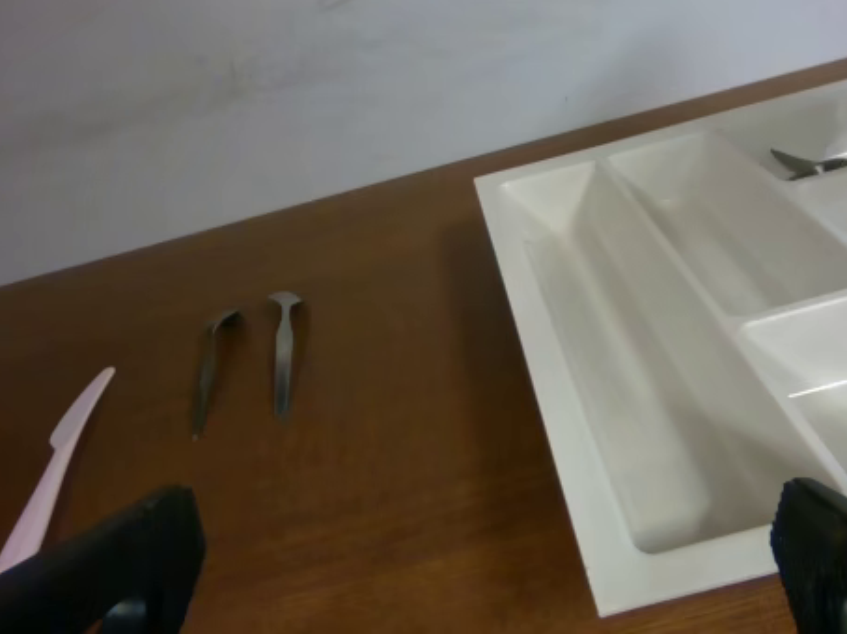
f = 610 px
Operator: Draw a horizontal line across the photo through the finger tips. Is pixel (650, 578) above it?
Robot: no
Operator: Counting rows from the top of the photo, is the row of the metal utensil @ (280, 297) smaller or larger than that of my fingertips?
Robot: smaller
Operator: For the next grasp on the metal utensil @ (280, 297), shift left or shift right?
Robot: left
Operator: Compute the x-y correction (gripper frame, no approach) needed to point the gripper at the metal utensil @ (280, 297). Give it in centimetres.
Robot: 16.4 centimetres left and 13.2 centimetres down
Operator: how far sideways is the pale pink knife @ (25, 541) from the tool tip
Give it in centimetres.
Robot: 25.6 centimetres left
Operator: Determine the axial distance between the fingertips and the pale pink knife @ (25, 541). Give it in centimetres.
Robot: 16.5 centimetres
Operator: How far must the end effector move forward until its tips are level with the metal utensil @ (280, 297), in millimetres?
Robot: 351 millimetres
